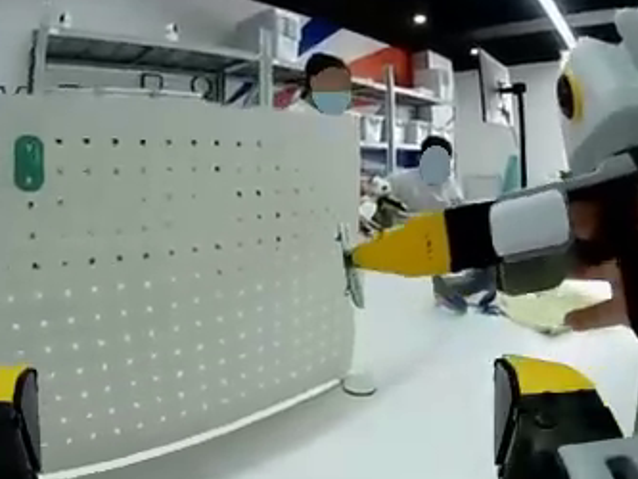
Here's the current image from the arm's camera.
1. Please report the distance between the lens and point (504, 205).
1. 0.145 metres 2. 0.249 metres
1
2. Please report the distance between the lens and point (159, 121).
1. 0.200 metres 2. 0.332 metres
2
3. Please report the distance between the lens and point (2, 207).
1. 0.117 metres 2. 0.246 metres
2
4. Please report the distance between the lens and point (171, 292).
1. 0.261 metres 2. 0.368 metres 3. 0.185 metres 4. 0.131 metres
2
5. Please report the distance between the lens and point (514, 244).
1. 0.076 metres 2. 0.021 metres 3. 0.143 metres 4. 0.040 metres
3
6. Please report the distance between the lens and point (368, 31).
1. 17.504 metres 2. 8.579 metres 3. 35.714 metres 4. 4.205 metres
4
